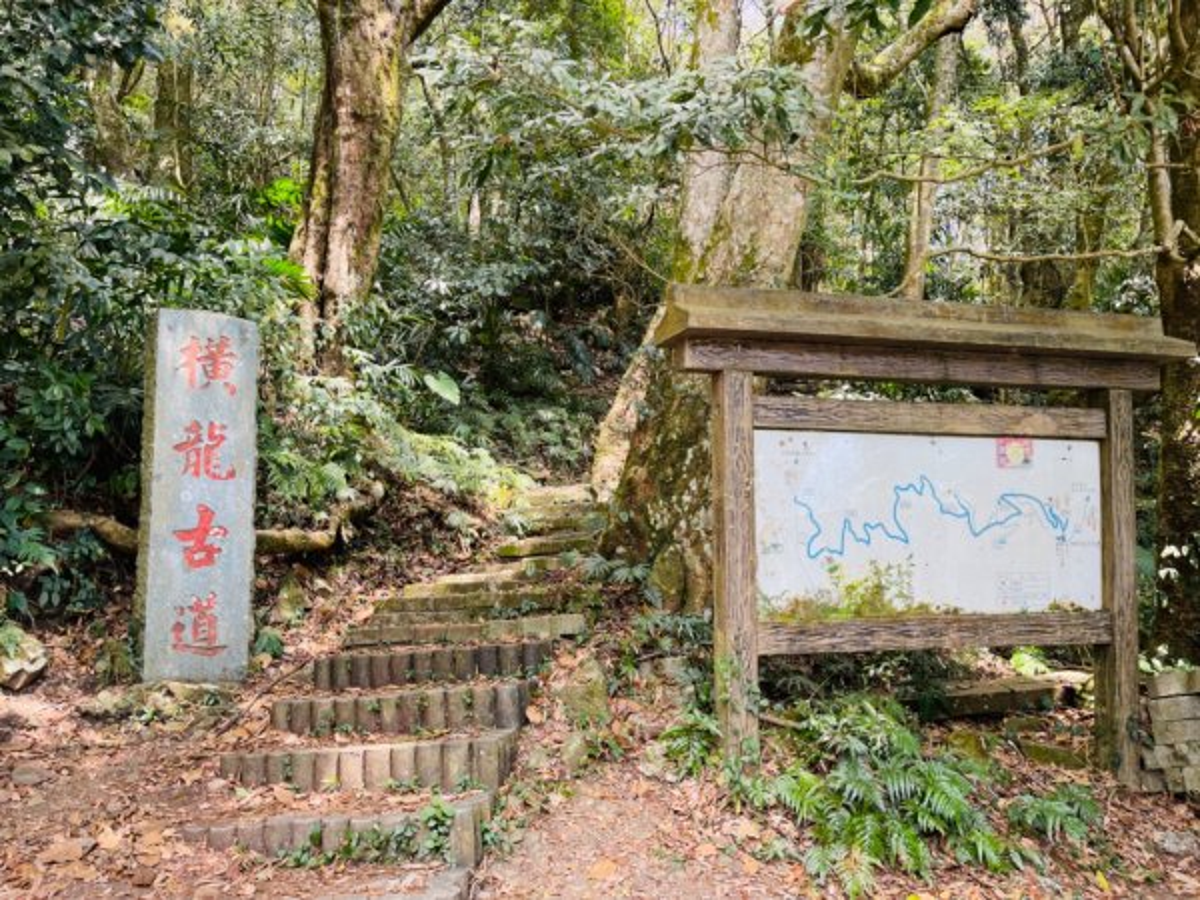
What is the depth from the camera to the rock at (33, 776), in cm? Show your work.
Edge pixels: (10, 775), (51, 775)
Real span parallel to the image plane ~ 20.9 cm
Apparent span = 51 - 10 = 41 px
Focal length ~ 820 px
Depth = focal length * real span / apparent span = 820 * 20.9 / 41 = 418.0 cm
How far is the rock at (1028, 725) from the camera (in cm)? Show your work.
Edge pixels: (1002, 726), (1048, 724)
Real span parallel to the image plane ~ 28.5 cm
Apparent span = sqrt((1048 - 1002)**2 + (726 - 724)**2) = 46 px
Depth = focal length * real span / apparent span = 820 * 28.5 / 46 = 508.0 cm
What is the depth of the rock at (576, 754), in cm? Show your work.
Edge pixels: (577, 732), (573, 775)
Real span parallel to the image plane ~ 21.7 cm
Apparent span = sqrt((577 - 573)**2 + (775 - 732)**2) = 43 px
Depth = focal length * real span / apparent span = 820 * 21.7 / 43 = 413.8 cm
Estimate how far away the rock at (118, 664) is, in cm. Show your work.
Edge pixels: (115, 638), (115, 684)
Real span parallel to the image plane ~ 29.3 cm
Apparent span = 684 - 638 = 46 px
Depth = focal length * real span / apparent span = 820 * 29.3 / 46 = 522.3 cm
